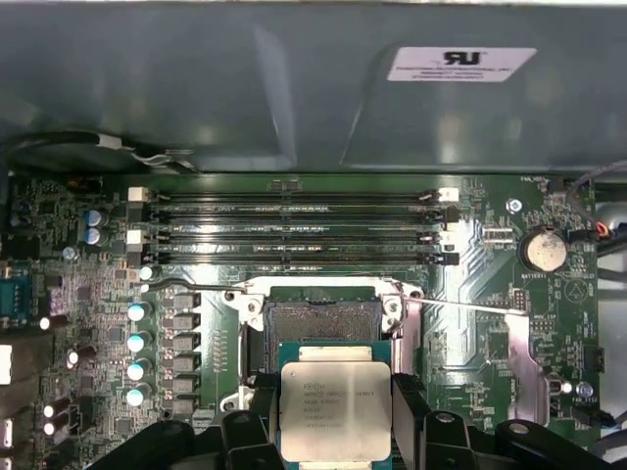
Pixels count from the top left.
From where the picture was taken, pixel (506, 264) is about twenty centimetres away.
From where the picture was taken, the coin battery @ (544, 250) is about nineteen centimetres away.
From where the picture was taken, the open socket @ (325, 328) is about nineteen centimetres away.
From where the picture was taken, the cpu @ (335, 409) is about fifteen centimetres away.
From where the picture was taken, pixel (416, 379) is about fifteen centimetres away.
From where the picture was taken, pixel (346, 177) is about twenty centimetres away.
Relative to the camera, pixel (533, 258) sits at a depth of nineteen centimetres.
